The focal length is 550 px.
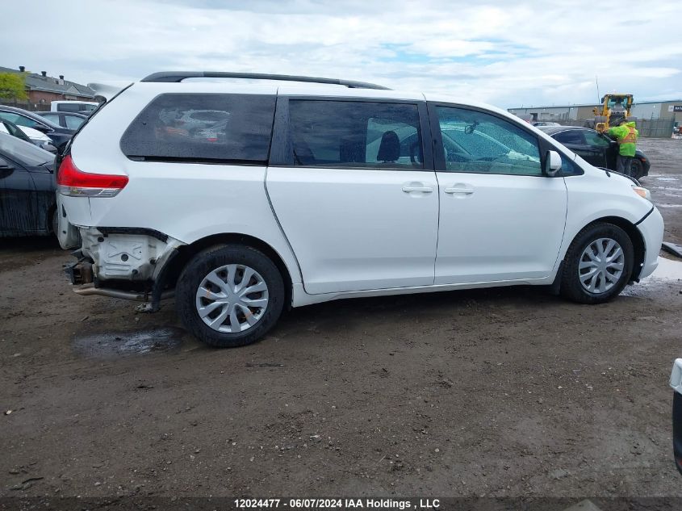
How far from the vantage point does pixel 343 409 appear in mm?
3283

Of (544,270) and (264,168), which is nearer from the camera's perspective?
(264,168)

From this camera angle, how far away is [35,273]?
619 cm

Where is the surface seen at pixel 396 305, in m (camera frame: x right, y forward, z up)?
(0.51, 5.10, -0.46)

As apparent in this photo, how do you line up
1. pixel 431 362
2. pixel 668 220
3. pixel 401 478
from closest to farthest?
1. pixel 401 478
2. pixel 431 362
3. pixel 668 220

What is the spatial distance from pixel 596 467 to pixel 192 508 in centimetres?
196

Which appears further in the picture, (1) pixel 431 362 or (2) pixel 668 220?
(2) pixel 668 220

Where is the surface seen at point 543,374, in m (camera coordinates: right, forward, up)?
(1.36, 3.71, -0.80)

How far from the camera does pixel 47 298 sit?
5.35 m

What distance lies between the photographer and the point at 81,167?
12.3ft

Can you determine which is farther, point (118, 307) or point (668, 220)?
point (668, 220)

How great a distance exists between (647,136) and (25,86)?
63.0 metres

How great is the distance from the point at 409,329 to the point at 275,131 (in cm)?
190

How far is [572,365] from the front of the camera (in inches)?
152

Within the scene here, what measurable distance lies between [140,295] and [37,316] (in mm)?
1544

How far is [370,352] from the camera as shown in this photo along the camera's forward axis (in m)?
4.09

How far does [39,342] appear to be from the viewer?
4.32 metres

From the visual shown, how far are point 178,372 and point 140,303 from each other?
1622 mm

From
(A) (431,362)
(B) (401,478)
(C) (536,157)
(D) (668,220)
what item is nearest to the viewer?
(B) (401,478)

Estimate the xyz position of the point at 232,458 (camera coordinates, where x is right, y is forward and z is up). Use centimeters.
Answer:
(-55, 281, -103)

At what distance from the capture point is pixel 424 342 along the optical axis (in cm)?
427

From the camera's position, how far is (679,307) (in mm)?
5148

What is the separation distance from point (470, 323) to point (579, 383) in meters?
1.19
